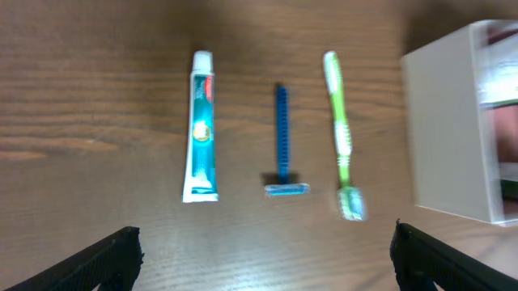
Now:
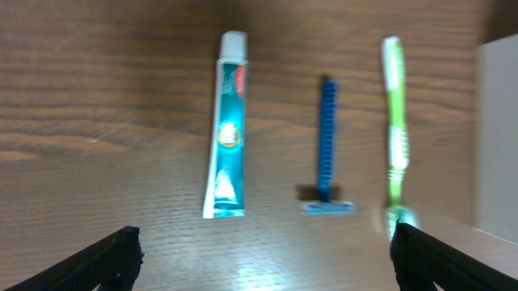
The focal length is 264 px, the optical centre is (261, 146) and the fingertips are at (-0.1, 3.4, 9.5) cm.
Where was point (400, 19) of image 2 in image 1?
[337, 37]
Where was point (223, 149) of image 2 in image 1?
[197, 143]
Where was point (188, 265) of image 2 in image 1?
[171, 244]
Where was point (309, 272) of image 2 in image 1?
[276, 247]
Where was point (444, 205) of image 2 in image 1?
[388, 186]
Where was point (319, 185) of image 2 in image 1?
[279, 171]
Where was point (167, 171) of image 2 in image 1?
[152, 165]
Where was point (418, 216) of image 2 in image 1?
[366, 195]
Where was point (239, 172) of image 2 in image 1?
[211, 162]
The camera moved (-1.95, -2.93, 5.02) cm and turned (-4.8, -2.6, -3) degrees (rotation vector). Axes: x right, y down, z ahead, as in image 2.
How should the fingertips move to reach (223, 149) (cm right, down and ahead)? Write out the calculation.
In image 1: (197, 143)
Lens distortion: small
Corrected for the turn = (197, 143) rotated by (4.8, 2.6, 3) degrees = (210, 118)
Disparity in y = 118 − 149 = -31 px
Pixels from centre = 118 − 146 = -28 px
Depth = (focal length × move down − pixels from centre × move ahead) / disparity = (264 × (-2.93) − (-28) × 5.02) / (-31) = (-773.52 − (-140.56)) / (-31) = -632.96 / (-31) = 20.4 cm
Right of the camera = (x − centre x) × depth / focal length = (223 − 261) × 20.4 / 264 = -2.9 cm
Down from the camera = (y − centre y) × depth / focal length = (149 − 146) × 20.4 / 264 = 0.2 cm
Offset = (right, down, depth) − fingertips = (-2.9, 0.2, 20.4) − (-0.1, 3.4, 9.5) = (-2.8, -3.2, 10.9) cm
Would closing now pinch that exact spot? no
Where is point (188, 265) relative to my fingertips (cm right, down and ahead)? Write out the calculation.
In image 1: (171, 244)
Lens distortion: small
Corrected for the turn = (171, 244) rotated by (4.8, 2.6, 3) degrees = (182, 214)
Disparity in y = 214 − 265 = -51 px
Pixels from centre = 214 − 146 = 68 px
Depth = (focal length × move down − pixels from centre × move ahead) / disparity = (264 × (-2.93) − 68 × 5.02) / (-51) = (-773.52 − 341.36) / (-51) = -1114.88 / (-51) = 21.9 cm
Right of the camera = (x − centre x) × depth / focal length = (188 − 261) × 21.9 / 264 = -6.1 cm
Down from the camera = (y − centre y) × depth / focal length = (265 − 146) × 21.9 / 264 = 9.9 cm
Offset = (right, down, depth) − fingertips = (-6.1, 9.9, 21.9) − (-0.1, 3.4, 9.5) = (-6.0, 6.5, 12.4) cm
Would closing now pinch that exact spot? no
